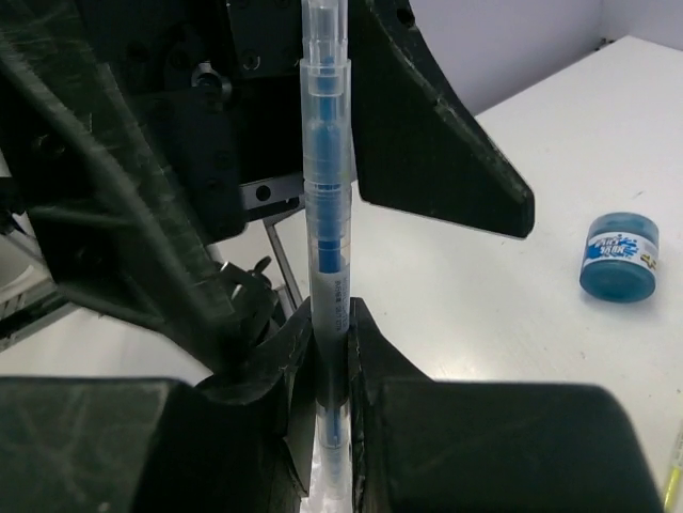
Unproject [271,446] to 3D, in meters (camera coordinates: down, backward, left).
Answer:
(0.031, -0.066, 0.013)

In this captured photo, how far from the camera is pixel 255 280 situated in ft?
1.442

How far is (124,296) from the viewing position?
0.100 metres

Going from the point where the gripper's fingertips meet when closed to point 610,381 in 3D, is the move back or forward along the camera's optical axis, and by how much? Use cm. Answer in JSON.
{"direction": "forward", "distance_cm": 23.6}

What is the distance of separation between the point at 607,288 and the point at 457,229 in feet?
0.660

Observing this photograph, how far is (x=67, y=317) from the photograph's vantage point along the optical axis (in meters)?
0.730

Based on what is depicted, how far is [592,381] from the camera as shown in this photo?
39.0cm

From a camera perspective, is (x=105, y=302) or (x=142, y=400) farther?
(x=105, y=302)

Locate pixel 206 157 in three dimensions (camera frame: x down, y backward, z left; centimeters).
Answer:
(-3.1, -13.6, 4.7)

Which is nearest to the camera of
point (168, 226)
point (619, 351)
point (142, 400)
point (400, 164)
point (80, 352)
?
point (142, 400)

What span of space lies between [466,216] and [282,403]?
0.081m

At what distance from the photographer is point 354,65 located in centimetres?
14.6

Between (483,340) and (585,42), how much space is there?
65.2 cm

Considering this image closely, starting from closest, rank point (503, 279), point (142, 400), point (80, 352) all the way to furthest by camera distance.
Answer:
1. point (142, 400)
2. point (503, 279)
3. point (80, 352)

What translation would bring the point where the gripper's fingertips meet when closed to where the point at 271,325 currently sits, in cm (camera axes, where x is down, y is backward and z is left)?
(6.2, -32.6, 8.4)

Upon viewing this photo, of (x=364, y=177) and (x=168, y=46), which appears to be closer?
(x=168, y=46)

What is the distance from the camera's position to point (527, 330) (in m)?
0.443

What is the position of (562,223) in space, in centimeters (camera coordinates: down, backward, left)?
(-3.7, -51.5, -26.2)

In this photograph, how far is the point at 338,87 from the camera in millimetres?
78

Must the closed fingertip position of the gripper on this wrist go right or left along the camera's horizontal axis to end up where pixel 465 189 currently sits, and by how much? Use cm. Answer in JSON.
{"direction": "right", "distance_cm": 4.0}

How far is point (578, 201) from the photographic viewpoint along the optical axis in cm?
52.9

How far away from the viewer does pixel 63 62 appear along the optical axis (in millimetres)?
83

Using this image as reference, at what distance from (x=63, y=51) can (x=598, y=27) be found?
930 mm

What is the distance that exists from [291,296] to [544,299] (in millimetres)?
326

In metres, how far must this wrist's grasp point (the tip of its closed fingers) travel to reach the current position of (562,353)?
0.354

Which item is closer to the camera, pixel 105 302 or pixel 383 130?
pixel 105 302

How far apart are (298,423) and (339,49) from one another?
78 mm
